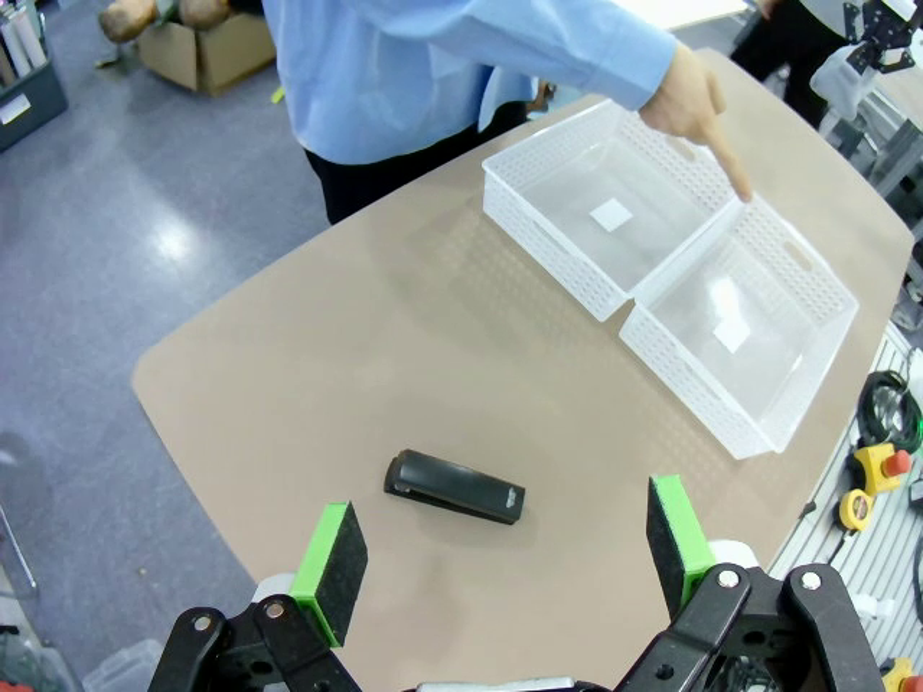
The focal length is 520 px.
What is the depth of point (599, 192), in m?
0.64
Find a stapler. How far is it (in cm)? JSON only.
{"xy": [455, 489], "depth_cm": 41.2}
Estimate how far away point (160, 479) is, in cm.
123.7
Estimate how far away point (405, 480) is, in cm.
40.2
